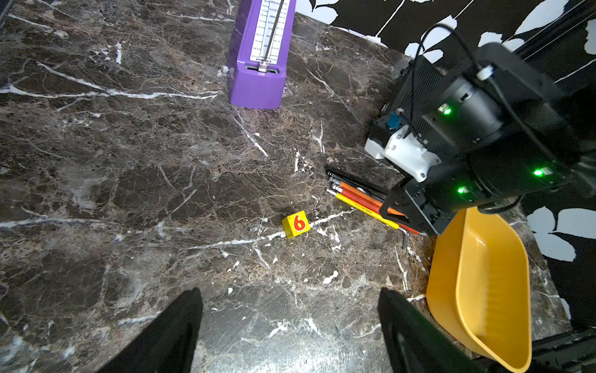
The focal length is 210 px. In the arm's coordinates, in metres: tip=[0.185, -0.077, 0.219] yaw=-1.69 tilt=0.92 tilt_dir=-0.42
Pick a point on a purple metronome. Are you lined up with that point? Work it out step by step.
Purple metronome: pixel (259, 47)
Where the gripper would land, going straight down: (238, 284)
Gap right in the image ≈ -0.009 m (measured in the arm's xy plane; from this camera angle, the point appears right of the landing spot)
Gap up in the image ≈ 0.288 m
Image right, in the arm's axes = (cos(yaw), sin(yaw)) = (cos(-1.69), sin(-1.69)) = (-0.119, -0.993)
Image up, in the arm's axes = (-sin(yaw), cos(yaw)) = (0.993, -0.119)
Move = gap right × image right + gap up × image up = -0.009 × (-0.119, -0.993) + 0.288 × (0.993, -0.119) = (0.287, -0.025) m
New position = tip + move = (0.185, -0.077) + (0.287, -0.025) = (0.472, -0.102) m
Length of the move = √(0.287² + (-0.025)²) = 0.288 m
Lined up (within 0.02 m)? 0.288 ≥ 0.02, so no
